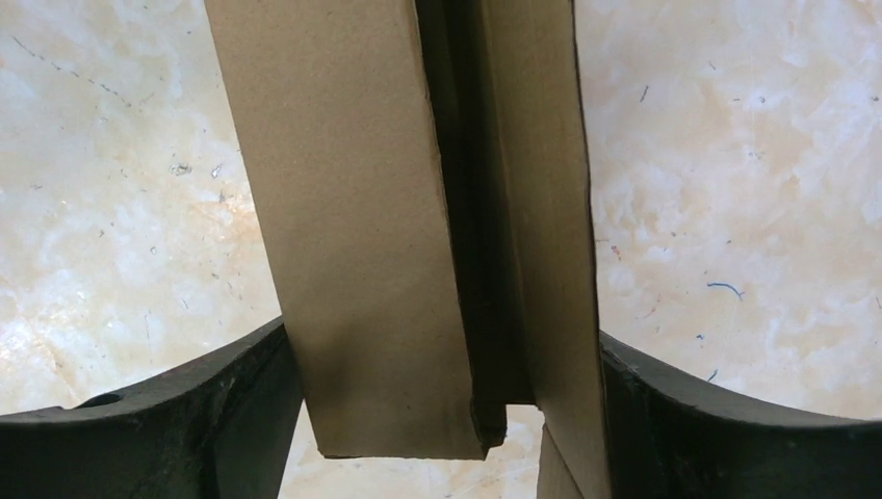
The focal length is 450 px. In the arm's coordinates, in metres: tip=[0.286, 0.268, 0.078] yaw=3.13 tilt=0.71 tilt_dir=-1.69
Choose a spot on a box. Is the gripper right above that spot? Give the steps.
Box: at (406, 106)
Going straight down, the gripper lands at: (429, 314)
Error right in the picture ≈ -0.009 m
Error up in the picture ≈ 0.059 m
Picture right, in the arm's axes = (cos(yaw), sin(yaw)) = (cos(3.13), sin(3.13)) = (-1.000, 0.012)
Picture up, in the arm's axes = (-sin(yaw), cos(yaw)) = (-0.012, -1.000)
Move = error right × picture right + error up × picture up = -0.009 × (-1.000, 0.012) + 0.059 × (-0.012, -1.000) = (0.008, -0.059) m
New position = tip + move = (0.286, 0.268) + (0.008, -0.059) = (0.294, 0.209) m
Distance to move = √(0.008² + (-0.059)²) = 0.060 m
Lined up (within 0.02 m)? 0.060 ≥ 0.02, so no
